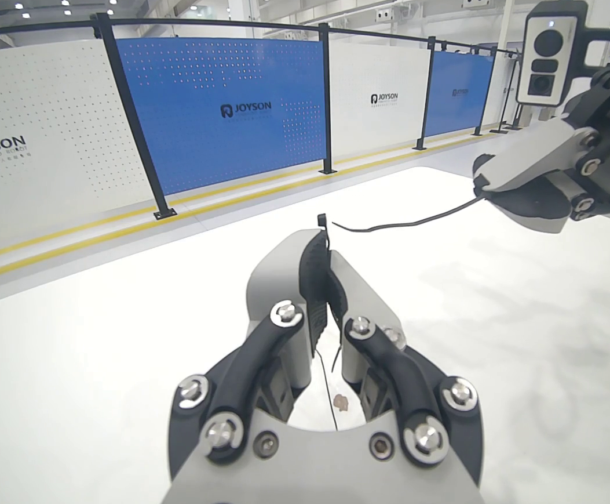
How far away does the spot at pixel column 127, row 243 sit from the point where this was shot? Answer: approx. 5.9 feet
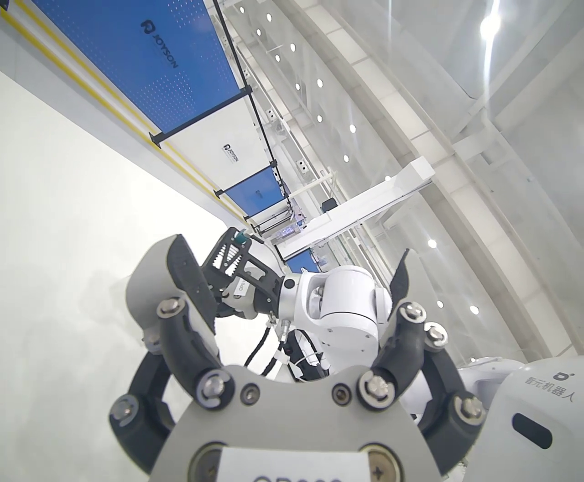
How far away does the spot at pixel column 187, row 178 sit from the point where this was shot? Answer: approx. 9.3 feet
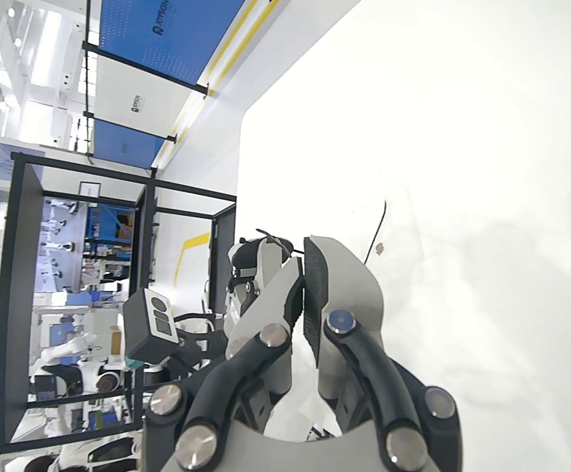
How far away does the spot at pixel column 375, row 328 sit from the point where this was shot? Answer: approx. 0.3 feet
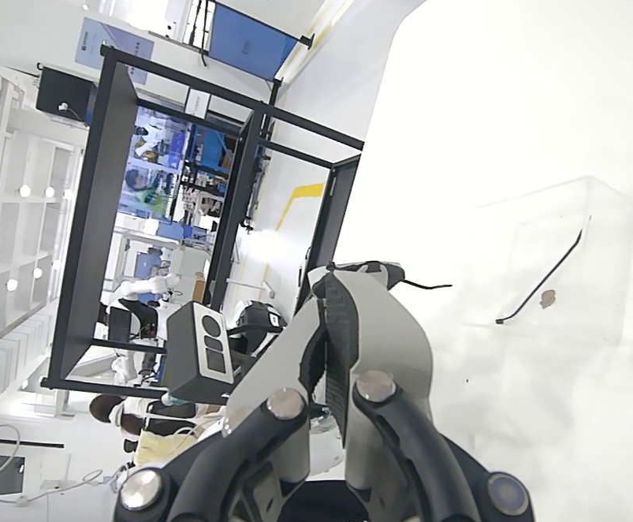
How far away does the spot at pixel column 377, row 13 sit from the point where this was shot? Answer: approx. 8.9 feet
